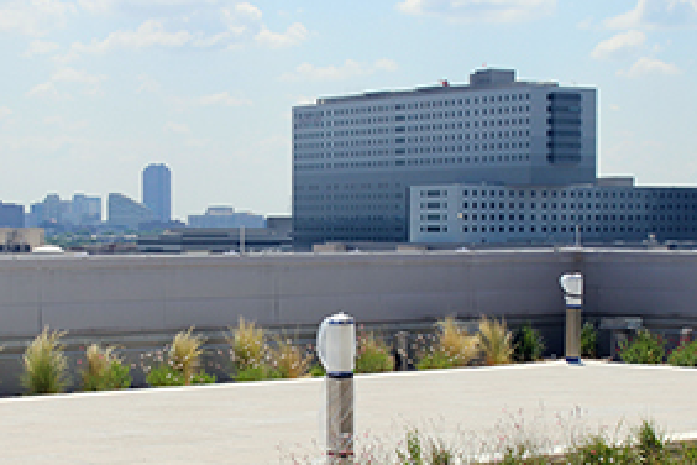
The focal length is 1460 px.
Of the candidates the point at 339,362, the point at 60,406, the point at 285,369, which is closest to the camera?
the point at 339,362

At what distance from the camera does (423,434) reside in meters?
12.2

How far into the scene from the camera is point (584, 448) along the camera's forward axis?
31.8ft

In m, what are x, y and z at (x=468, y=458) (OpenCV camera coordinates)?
(0.85, 1.60, 10.29)

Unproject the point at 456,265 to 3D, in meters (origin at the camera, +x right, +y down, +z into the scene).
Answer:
(1.59, 0.50, 21.65)

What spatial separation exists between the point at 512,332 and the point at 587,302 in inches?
72.1

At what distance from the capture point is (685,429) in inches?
496

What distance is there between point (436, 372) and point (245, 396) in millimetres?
3444

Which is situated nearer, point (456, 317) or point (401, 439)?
point (401, 439)

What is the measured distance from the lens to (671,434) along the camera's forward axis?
12.1m

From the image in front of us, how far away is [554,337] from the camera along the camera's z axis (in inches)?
897

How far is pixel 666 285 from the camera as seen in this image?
881 inches

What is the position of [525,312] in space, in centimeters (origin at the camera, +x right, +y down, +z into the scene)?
(271, 124, 2249)

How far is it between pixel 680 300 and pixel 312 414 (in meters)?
10.1

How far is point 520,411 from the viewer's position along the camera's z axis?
1388 centimetres

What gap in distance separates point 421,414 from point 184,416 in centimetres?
224

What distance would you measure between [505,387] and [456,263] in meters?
5.24

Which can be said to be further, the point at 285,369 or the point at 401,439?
the point at 285,369

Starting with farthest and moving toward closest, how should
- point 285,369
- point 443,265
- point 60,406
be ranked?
1. point 443,265
2. point 285,369
3. point 60,406

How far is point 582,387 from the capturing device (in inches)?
654

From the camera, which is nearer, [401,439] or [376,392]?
[401,439]

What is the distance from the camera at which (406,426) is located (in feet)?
41.7

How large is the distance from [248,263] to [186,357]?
2.16 m
